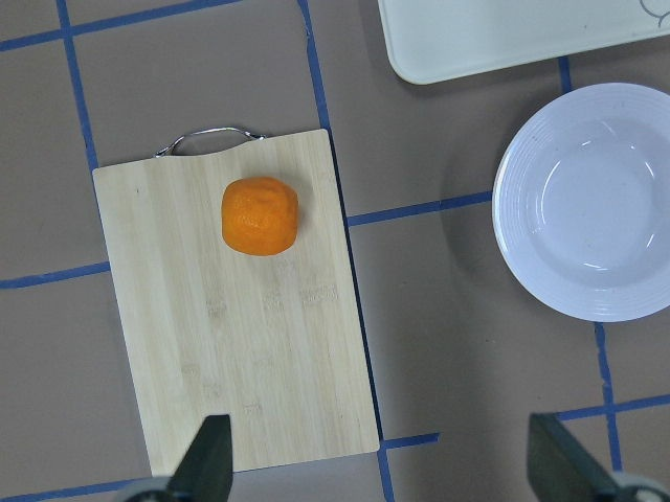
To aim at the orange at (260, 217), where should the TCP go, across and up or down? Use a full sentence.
Aligning the claw with the orange at (260, 217) in the end effector's frame takes 81 mm to the left and 59 mm up.
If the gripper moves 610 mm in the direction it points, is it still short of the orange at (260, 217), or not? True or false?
false
